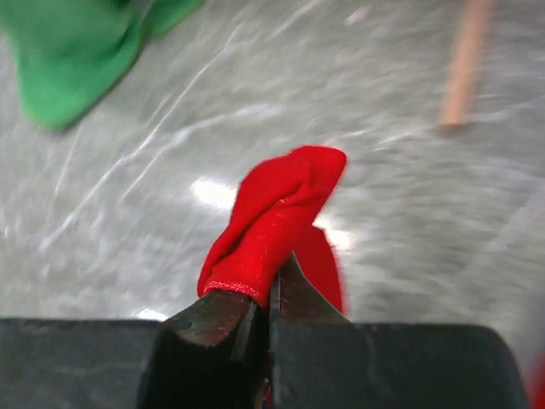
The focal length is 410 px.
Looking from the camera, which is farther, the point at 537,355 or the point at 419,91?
the point at 419,91

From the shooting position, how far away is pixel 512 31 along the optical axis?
32.2 centimetres

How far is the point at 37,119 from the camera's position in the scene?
16.35 inches

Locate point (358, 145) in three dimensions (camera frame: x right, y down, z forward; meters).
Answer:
(0.070, -0.048, 0.330)

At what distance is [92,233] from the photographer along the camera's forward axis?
37.2cm

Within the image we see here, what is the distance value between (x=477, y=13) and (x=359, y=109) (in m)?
0.12

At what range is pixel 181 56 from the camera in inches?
15.77

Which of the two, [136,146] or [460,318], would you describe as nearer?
[460,318]

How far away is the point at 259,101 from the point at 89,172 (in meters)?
0.17

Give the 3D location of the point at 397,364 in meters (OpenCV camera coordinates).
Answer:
(0.010, 0.012, 0.031)

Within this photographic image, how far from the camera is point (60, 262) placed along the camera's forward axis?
0.37m

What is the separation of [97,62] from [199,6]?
117 millimetres

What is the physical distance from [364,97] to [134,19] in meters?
0.25

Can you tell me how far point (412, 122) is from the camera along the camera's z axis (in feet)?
1.06

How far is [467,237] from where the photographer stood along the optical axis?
29.0 centimetres

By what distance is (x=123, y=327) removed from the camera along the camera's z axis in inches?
1.35

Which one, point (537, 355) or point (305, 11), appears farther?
point (305, 11)

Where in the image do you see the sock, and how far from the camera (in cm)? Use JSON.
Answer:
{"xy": [274, 214], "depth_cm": 11.3}
